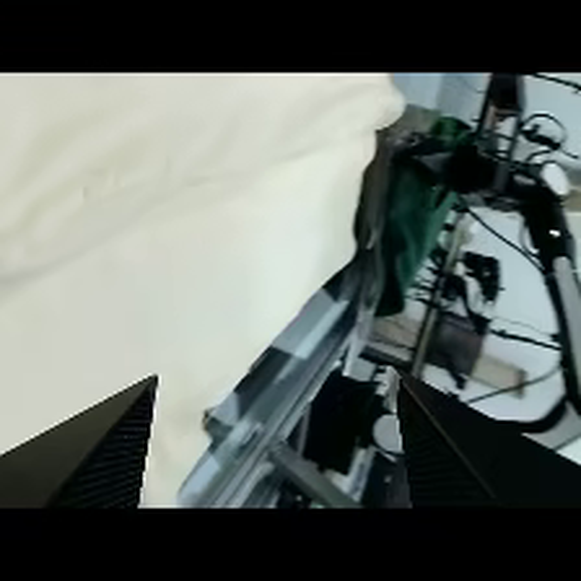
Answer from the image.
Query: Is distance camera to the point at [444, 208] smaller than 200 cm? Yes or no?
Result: Yes.
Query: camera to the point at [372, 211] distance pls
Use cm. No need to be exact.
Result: Around 91 cm.
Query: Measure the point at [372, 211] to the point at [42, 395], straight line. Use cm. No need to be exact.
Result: Around 66 cm.
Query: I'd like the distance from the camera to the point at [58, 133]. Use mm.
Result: Around 304 mm.
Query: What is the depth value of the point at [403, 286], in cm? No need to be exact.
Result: Around 99 cm.
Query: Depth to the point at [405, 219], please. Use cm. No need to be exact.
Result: Around 93 cm.
